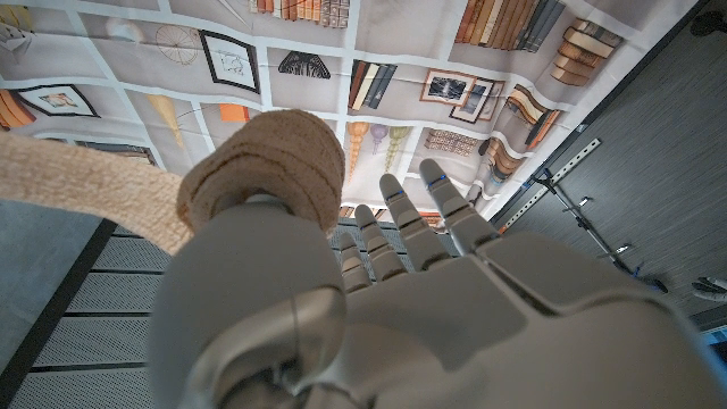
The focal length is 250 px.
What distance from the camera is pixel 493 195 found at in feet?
2.827

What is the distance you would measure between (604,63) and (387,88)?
0.491 m

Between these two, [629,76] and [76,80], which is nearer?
[76,80]

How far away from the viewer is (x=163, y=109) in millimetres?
605

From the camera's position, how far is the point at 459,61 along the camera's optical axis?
1.888 feet

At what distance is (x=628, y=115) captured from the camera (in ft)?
4.201

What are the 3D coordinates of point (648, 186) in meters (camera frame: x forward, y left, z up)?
(1.211, -1.389, 0.103)

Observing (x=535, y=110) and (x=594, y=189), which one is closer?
(x=535, y=110)

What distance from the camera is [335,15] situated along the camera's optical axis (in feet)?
1.645

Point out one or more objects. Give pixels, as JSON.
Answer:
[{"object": "roll", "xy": [264, 170]}]

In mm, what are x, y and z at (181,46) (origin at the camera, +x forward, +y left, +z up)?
(518, 362, 310)

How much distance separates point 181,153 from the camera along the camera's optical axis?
2.322 feet

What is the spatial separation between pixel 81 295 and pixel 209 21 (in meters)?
1.419

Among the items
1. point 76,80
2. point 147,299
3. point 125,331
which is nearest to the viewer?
point 76,80

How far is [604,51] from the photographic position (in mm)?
553

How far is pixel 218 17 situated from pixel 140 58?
18.6cm

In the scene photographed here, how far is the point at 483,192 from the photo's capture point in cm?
87.4

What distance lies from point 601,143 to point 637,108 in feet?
0.640
